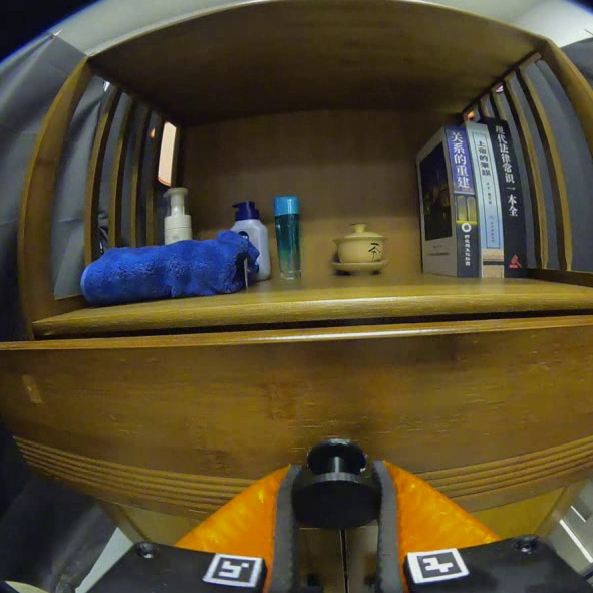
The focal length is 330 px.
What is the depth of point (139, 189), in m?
0.337
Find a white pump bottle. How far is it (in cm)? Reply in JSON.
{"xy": [177, 216], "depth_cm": 40.2}
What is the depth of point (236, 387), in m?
0.137
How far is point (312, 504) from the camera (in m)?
0.105
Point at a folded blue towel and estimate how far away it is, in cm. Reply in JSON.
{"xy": [170, 269], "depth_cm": 24.3}
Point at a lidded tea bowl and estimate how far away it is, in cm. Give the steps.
Location: (359, 247)
Edge pixels: (335, 249), (384, 249)
Size in the image = 384 - 335 = 49 px
Physical size ≈ 6.7 cm
Distance = focal length · physical size / size in the image = 330 · 6.7 / 49 = 45.1 cm
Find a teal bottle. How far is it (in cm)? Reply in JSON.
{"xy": [287, 236], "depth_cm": 42.9}
